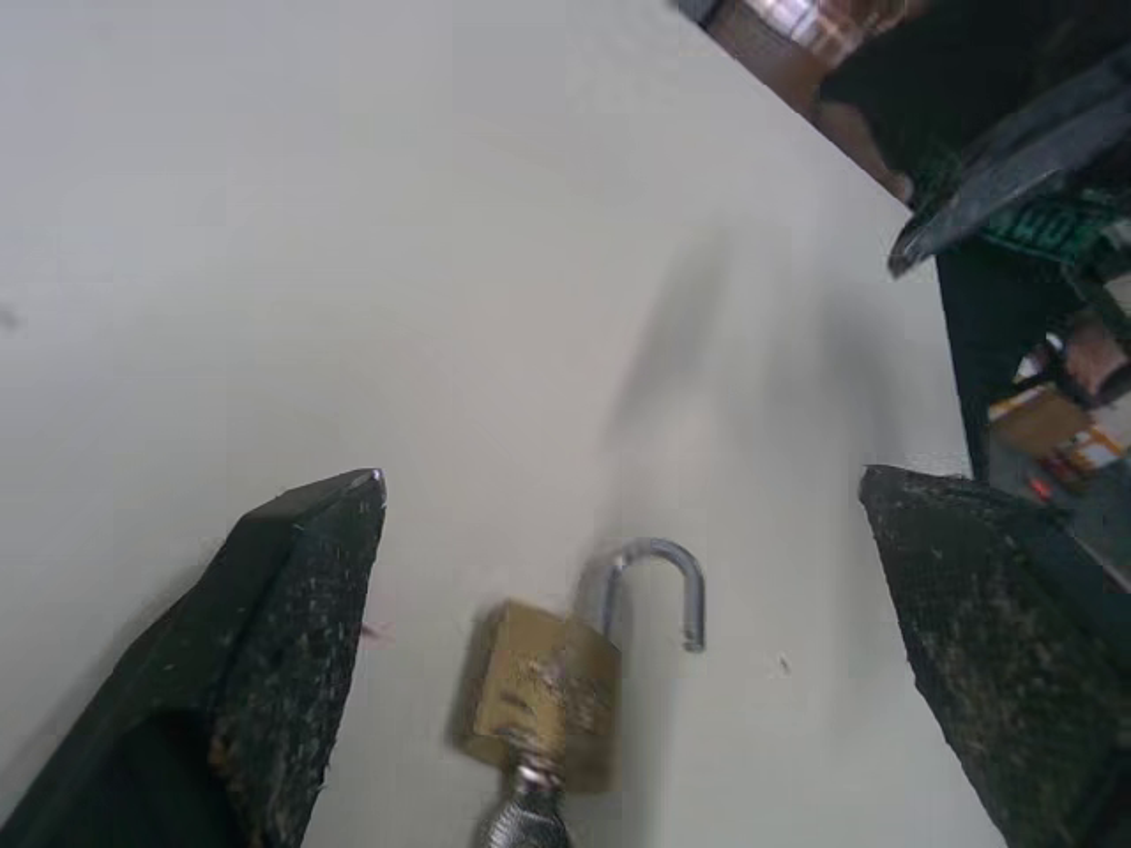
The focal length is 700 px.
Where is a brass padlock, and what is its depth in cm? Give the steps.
Location: (539, 711)
Edge pixels: (487, 631), (616, 719)
Size in pixels = √((616 − 487)² + (719 − 631)²) = 156 px
Actual size ≈ 2.5 cm
Depth = focal length × actual size / size in pixels = 700 × 2.5 / 156 = 11.2 cm
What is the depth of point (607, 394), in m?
0.171
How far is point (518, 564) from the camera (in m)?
0.123
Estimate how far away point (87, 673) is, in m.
0.083
